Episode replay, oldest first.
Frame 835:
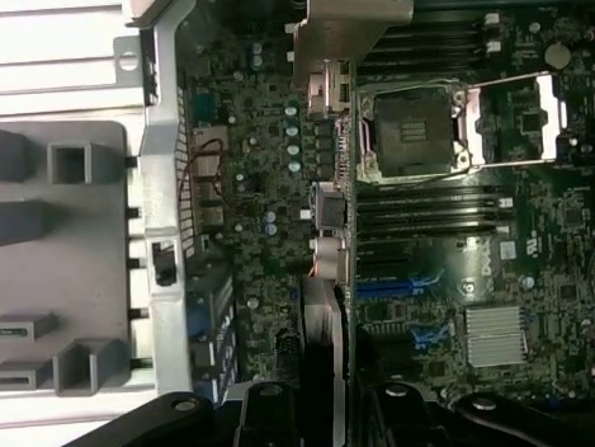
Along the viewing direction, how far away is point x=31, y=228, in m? About 0.375m from the camera.
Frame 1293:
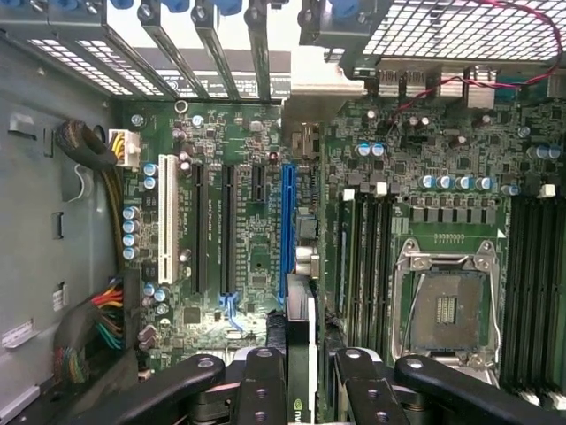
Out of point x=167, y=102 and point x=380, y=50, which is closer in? Point x=380, y=50.
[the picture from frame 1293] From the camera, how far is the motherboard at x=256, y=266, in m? I'd estimate 0.246m.
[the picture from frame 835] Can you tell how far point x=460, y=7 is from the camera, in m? That's 0.363m.
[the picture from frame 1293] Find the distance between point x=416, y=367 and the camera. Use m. Its depth is about 0.097m.
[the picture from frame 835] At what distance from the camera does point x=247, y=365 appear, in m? The depth is 0.385m.
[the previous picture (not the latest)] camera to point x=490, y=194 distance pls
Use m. Roughly 0.376m from the viewpoint.
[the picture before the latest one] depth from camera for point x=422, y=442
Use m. 0.086m.
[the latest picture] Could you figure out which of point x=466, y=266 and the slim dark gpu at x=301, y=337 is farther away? Point x=466, y=266.
